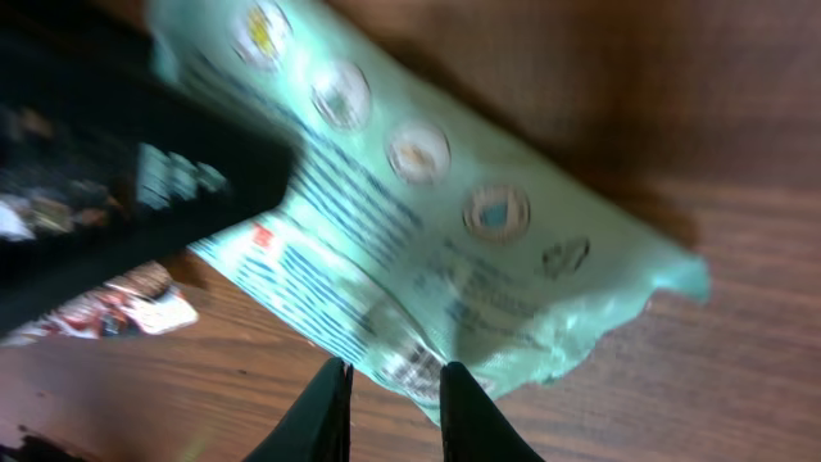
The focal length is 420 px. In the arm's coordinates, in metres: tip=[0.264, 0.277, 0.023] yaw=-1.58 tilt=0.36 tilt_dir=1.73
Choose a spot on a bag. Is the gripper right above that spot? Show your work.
Bag: pixel (438, 256)
Going straight down, the gripper lands at: (425, 341)
Gap right in the image ≈ 0.001 m
Gap up in the image ≈ 0.024 m
Image right, in the arm's axes = (cos(yaw), sin(yaw)) = (cos(-1.58), sin(-1.58)) = (-0.009, -1.000)
Image up, in the arm's axes = (-sin(yaw), cos(yaw)) = (1.000, -0.009)
Move = gap right × image right + gap up × image up = 0.001 × (-0.009, -1.000) + 0.024 × (1.000, -0.009) = (0.024, -0.001) m
New position = tip + move = (0.264, 0.277) + (0.024, -0.001) = (0.288, 0.276) m
Distance to move = √(0.024² + (-0.001)²) = 0.024 m
Lined up (within 0.02 m)? 0.024 ≥ 0.02, so no
